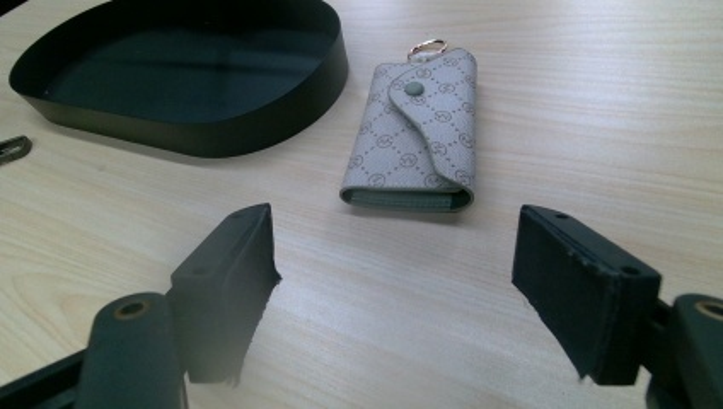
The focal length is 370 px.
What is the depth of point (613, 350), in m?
0.067
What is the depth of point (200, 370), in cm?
7.1
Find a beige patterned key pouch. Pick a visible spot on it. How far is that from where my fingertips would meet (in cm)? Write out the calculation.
Where the fingertips would meet: at (390, 225), depth ≈ 11.2 cm
Beige patterned key pouch: at (413, 135), depth ≈ 18.7 cm
Ahead = object depth - fingertip depth = 18.7 - 11.2 = 7.5 cm
Right of the fingertips ≈ 1.8 cm
Down from the fingertips ≈ -4.1 cm
Total distance = √(ahead² + right² + down²) = √(7.5² + 1.8² + (-4.1)²) = 8.7 cm
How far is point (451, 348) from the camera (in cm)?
14.6
